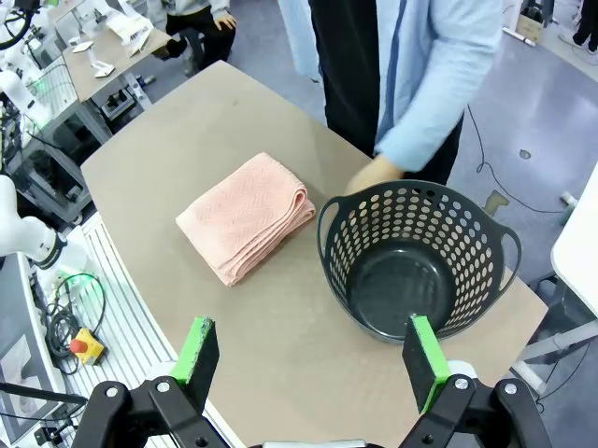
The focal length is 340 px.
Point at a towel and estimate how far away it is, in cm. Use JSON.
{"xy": [244, 216], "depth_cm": 67.0}
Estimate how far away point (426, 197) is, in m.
0.495
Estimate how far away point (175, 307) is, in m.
0.660
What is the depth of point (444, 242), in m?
0.553
